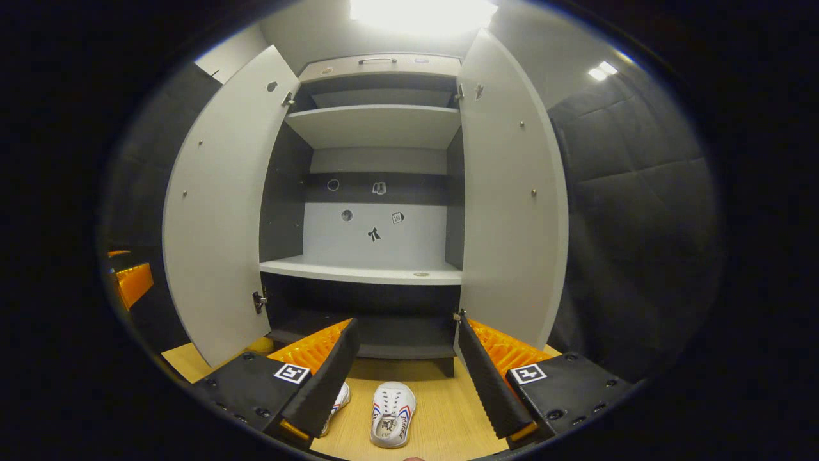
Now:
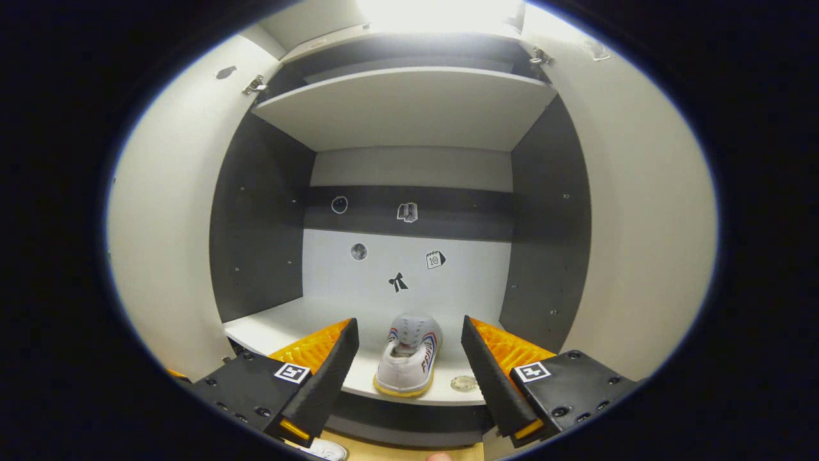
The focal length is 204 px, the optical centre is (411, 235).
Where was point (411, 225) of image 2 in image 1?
[381, 196]
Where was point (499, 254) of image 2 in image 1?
[439, 213]
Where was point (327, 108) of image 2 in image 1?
[333, 122]
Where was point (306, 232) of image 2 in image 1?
[307, 205]
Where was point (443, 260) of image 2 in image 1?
[402, 217]
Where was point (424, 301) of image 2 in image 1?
[392, 246]
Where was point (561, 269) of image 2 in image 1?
[466, 207]
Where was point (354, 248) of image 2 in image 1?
[344, 213]
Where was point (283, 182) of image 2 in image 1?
[296, 169]
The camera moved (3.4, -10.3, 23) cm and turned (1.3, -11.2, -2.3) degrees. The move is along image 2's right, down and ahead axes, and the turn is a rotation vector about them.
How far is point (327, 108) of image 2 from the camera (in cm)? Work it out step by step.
In image 1: (333, 122)
Lens distortion: too large to triangulate
Depth ≈ 25.9 cm
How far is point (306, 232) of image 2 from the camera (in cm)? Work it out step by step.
In image 1: (307, 205)
Lens distortion: too large to triangulate
Depth ≈ 44.1 cm
